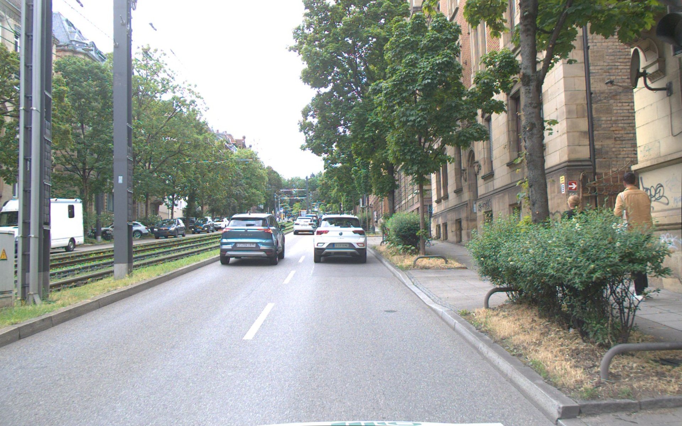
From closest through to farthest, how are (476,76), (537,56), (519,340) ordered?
(519,340), (537,56), (476,76)

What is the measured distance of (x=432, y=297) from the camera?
10686mm

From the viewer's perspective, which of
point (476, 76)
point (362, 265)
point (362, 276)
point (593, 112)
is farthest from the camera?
point (362, 265)

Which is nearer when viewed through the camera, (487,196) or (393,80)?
(393,80)

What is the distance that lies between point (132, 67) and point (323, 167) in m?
34.7

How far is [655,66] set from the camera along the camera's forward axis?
9.42 metres

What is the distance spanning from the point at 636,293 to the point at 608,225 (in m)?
1.03

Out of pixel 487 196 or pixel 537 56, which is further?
pixel 487 196

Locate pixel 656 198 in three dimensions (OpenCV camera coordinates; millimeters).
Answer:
(4696, -166, 8694)

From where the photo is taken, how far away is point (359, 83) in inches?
968

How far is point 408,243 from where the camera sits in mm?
17325

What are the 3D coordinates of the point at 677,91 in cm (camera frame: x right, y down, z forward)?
(520, -177, 901)

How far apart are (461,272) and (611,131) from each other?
15.1 feet

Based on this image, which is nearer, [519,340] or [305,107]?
[519,340]

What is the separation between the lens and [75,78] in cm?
3732

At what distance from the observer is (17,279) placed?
8815mm

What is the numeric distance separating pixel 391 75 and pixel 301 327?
9.53 m

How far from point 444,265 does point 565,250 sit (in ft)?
32.1

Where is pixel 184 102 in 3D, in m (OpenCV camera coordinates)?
(-13.40, -8.46, 47.34)

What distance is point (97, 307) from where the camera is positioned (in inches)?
365

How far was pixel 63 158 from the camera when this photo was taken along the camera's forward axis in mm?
41150

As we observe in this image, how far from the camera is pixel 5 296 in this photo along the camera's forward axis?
8170 millimetres

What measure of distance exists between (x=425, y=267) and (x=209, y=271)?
19.7ft
